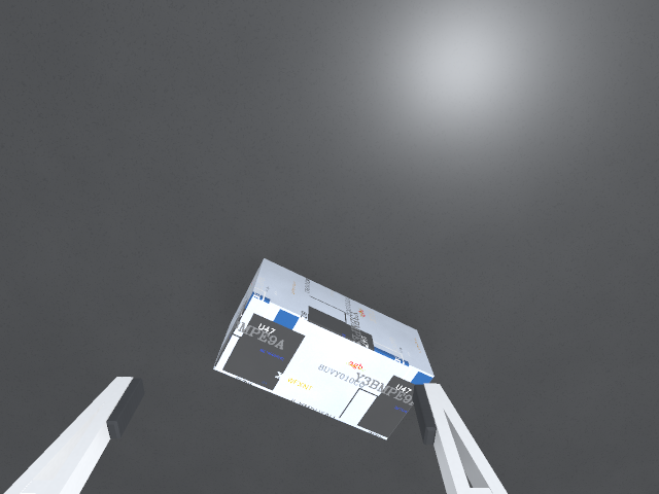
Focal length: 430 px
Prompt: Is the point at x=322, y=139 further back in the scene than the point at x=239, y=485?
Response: no

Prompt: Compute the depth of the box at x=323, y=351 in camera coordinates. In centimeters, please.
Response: 22.8

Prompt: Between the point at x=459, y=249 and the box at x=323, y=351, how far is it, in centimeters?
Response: 10.4

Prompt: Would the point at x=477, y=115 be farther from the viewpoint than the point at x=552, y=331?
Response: no

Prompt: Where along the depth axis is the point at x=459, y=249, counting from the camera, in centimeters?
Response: 26.0

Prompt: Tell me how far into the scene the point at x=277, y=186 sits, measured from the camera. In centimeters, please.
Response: 24.5

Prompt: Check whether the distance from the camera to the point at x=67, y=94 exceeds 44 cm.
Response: no

